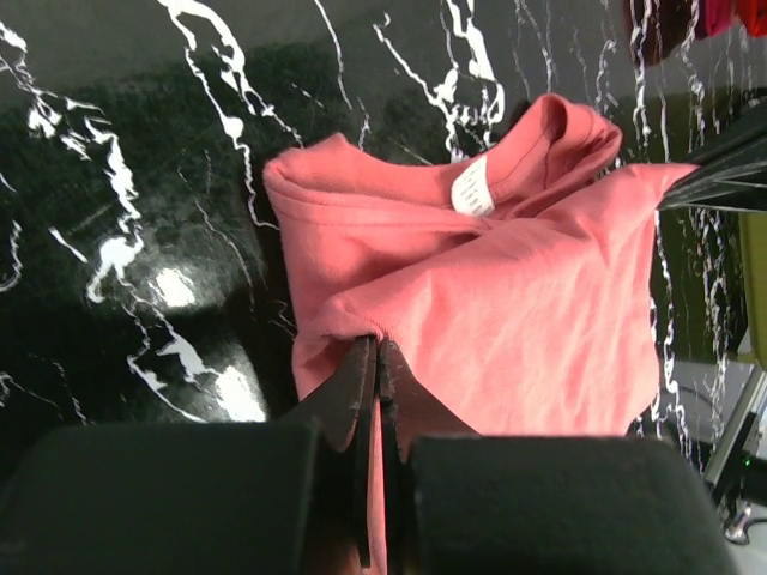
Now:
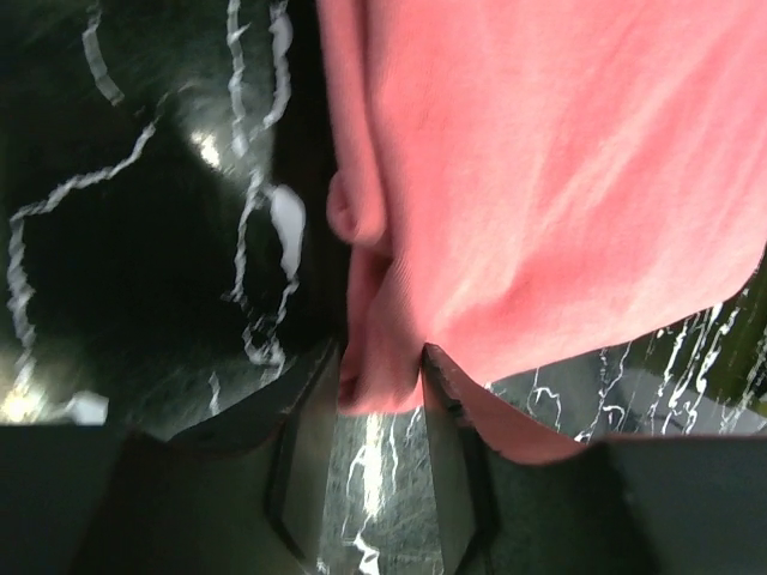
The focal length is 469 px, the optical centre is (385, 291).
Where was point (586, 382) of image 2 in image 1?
hidden
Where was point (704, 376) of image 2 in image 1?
[671, 380]
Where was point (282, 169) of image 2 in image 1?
moved
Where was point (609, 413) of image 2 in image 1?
hidden
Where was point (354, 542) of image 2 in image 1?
out of view
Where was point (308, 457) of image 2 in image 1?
on the gripper
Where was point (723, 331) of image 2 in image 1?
[668, 342]
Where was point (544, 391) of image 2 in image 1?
hidden
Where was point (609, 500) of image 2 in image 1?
on the gripper
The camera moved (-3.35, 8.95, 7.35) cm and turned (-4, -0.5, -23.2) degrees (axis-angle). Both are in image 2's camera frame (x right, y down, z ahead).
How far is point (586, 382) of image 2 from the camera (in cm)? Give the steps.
Match in image 1: hidden, so can't triangulate
Depth: about 27.0 cm
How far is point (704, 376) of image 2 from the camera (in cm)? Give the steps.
Match in image 1: (671, 380)
Lens distortion: small
Without the rotation = (671, 380) rotated by (4, 0.5, 23.2) degrees = (620, 452)
Parallax in x = 620 - 704 = -84 px
Pixels from centre = 620 - 385 = 235 px
Depth = (focal length * move right - pixels from centre * move ahead) / parallax = (469 * (-3.35) - 235 * 7.35) / (-84) = (-1571.15 - 1727.25) / (-84) = -3298.4 / (-84) = 39.3 cm
